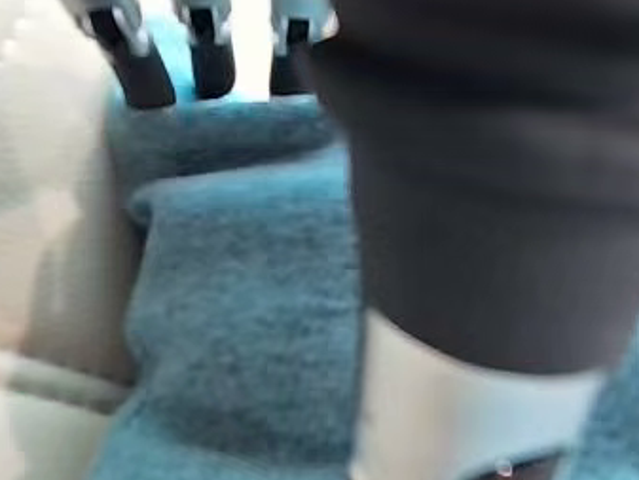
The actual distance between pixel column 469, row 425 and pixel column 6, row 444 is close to four inches.
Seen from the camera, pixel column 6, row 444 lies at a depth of four inches.
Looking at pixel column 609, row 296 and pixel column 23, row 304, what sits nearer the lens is pixel column 609, row 296.
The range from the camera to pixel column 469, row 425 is three inches.
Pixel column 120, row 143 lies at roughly six inches from the camera.
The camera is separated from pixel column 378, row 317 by three inches.
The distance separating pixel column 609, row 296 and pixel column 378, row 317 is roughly one inch.
